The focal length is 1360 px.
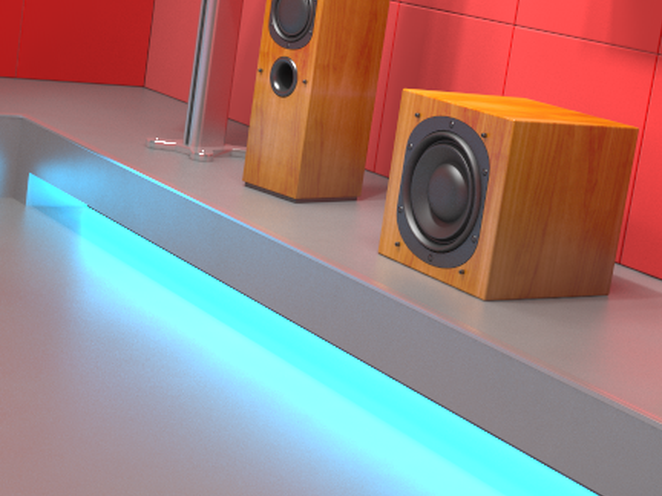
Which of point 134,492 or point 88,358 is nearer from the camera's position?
point 134,492

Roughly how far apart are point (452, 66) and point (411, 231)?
38.0 inches

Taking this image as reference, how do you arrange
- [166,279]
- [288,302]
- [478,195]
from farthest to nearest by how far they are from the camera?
[166,279] → [288,302] → [478,195]

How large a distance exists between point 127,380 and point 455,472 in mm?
675

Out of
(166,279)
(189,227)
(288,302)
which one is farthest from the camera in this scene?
(166,279)

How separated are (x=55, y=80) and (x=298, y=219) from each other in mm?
2088

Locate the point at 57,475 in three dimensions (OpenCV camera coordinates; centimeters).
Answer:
(-43, 36, 219)

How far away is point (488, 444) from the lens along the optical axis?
2591 millimetres

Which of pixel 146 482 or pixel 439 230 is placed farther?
pixel 439 230

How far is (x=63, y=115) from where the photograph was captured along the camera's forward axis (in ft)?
13.7

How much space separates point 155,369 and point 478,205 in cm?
72

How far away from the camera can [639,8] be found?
3.10 m

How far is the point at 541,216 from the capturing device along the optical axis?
266cm

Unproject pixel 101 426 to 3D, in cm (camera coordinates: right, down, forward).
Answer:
(-40, 31, 242)

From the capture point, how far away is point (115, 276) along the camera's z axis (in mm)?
3407

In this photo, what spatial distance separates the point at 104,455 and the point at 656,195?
56.3 inches

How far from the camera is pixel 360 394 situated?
278cm

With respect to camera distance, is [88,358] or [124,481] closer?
[124,481]

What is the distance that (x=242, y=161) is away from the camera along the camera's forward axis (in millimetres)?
3830

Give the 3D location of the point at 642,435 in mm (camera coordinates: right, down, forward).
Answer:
(477, 287, 2070)

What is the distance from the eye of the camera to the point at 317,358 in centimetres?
297

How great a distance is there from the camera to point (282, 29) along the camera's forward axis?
10.9 ft

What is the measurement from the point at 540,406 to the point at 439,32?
5.52 ft
